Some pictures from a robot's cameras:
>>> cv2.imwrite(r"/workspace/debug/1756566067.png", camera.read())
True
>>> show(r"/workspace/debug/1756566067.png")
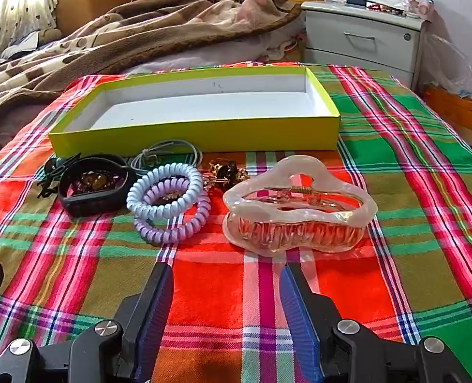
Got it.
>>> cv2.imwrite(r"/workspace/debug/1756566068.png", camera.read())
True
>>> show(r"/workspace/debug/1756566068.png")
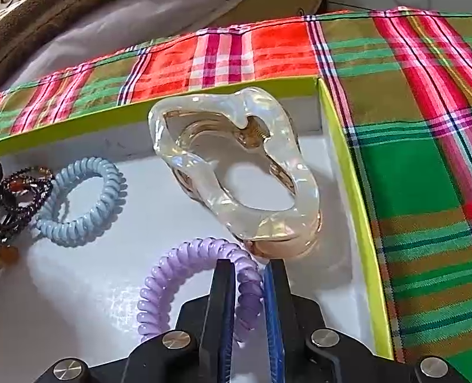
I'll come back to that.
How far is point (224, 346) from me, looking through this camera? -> It's 79 millimeters away.
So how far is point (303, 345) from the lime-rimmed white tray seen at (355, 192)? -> About 60 millimeters, straight-line.
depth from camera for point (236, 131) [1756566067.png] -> That's 247 millimeters.
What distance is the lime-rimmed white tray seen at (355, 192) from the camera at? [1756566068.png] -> 117 millimeters.
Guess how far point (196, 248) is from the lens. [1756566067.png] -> It's roughly 183 millimeters from the lens.
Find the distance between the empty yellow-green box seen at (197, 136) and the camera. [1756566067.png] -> The depth is 251 millimeters.
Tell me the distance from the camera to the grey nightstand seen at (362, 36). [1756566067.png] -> The camera is 788 millimeters from the grey nightstand seen at (362, 36).
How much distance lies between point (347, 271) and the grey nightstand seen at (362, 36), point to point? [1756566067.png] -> 888 millimeters or so.
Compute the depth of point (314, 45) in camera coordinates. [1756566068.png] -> Maybe 224 millimeters.
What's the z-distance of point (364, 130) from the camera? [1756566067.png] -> Its depth is about 288 millimeters.
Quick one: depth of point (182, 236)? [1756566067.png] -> Approximately 183 millimeters.
